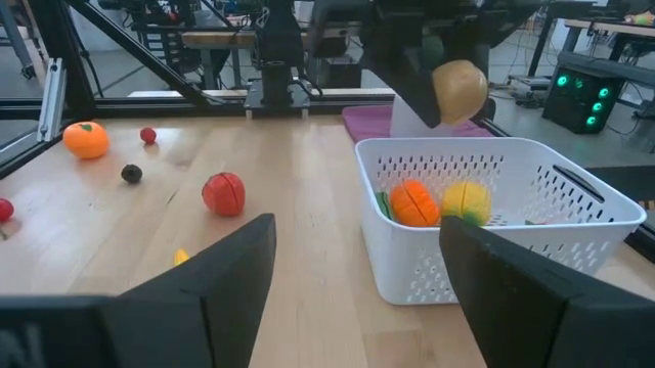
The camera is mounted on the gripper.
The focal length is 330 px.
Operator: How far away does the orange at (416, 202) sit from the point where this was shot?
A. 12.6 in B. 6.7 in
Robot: A
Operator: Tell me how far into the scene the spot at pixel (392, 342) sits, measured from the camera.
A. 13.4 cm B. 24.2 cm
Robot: B
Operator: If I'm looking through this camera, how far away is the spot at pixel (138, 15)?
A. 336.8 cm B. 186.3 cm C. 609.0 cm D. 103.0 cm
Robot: B
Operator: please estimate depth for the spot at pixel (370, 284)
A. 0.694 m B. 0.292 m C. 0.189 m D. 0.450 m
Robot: B
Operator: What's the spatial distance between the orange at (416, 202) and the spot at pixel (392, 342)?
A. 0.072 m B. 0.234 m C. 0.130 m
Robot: C
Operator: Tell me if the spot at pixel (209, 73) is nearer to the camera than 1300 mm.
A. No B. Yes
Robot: A
